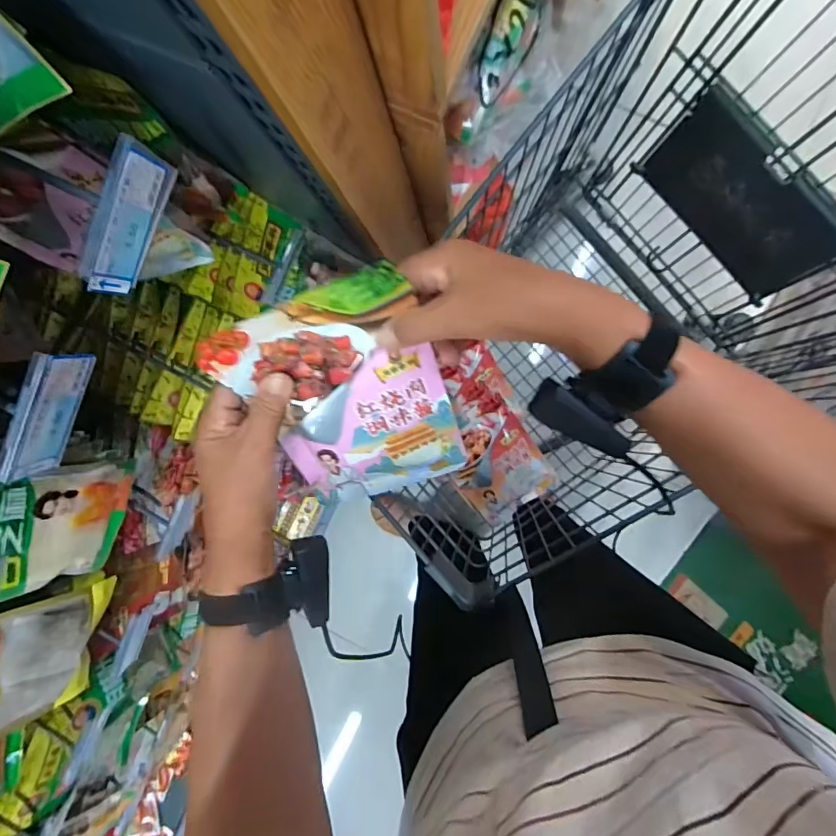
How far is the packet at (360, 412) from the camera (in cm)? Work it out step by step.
Endpoints: (197, 367), (454, 416)
Actual size ≈ 21.1 cm
Size in pixels = √((454 - 197)² + (416 - 367)²) = 262 px
Focal length ≈ 480 px
Depth = focal length · actual size / size in pixels = 480 · 21.1 / 262 = 38.7 cm
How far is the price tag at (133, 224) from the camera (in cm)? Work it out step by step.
Endpoints: (147, 147), (98, 293)
Actual size ≈ 9.2 cm
Size in pixels = √((147 - 98)² + (293 - 147)²) = 154 px
Depth = focal length · actual size / size in pixels = 480 · 9.2 / 154 = 28.7 cm
